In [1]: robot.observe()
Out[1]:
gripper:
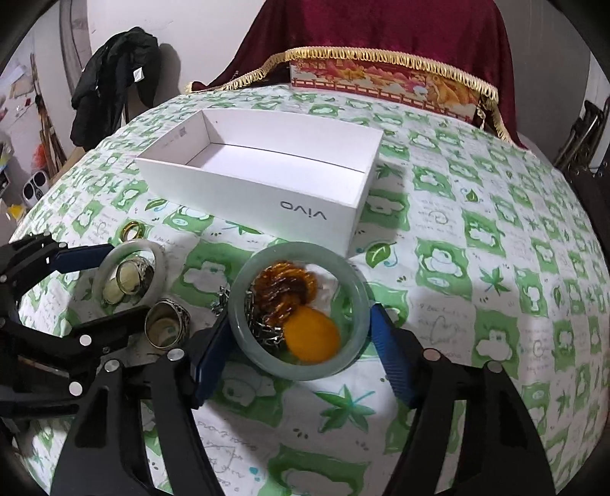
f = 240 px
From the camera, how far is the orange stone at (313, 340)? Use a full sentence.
From the viewpoint of this photo, the orange stone at (313, 340) is 10.2 cm away.

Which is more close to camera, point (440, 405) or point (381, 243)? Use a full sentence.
Of point (440, 405) and point (381, 243), the lower depth value goes to point (440, 405).

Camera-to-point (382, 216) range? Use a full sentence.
The picture puts point (382, 216) at a depth of 16.6 cm.

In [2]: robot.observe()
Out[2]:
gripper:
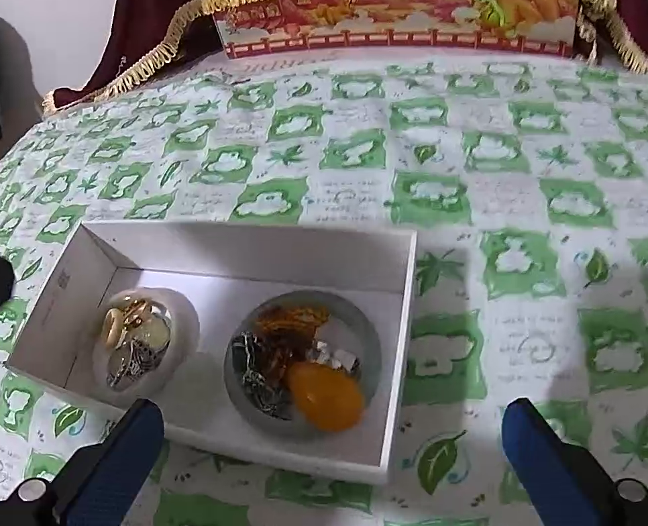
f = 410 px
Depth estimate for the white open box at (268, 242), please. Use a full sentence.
Measured from the camera, the white open box at (268, 242) is 18.8 cm away.

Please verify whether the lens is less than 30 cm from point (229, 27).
no

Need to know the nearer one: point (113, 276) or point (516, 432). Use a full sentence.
Between point (113, 276) and point (516, 432), the one that comes first in depth is point (516, 432).

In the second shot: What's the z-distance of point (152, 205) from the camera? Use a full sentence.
The camera is separated from point (152, 205) by 27.3 cm.

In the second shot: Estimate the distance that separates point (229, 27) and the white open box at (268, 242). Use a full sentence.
The actual distance between point (229, 27) and the white open box at (268, 242) is close to 36.5 cm.

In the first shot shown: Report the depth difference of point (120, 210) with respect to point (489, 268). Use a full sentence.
Relative to the camera, point (120, 210) is deeper than point (489, 268) by 4.1 cm.

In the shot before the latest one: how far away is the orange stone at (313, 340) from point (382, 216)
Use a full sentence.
A string stretched from point (382, 216) to the orange stone at (313, 340) would measure 10.7 cm.

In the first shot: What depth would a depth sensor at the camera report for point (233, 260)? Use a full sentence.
The camera depth at point (233, 260) is 14.3 cm.

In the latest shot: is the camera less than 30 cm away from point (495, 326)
yes

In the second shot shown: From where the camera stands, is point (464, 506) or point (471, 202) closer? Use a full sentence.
Of point (464, 506) and point (471, 202), the one in front from the camera's view is point (464, 506).

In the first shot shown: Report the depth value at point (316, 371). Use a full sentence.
The depth of point (316, 371) is 9.7 cm.

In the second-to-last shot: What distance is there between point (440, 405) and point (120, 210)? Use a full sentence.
In the real scene, point (440, 405) and point (120, 210) are separated by 26.6 cm, point to point.

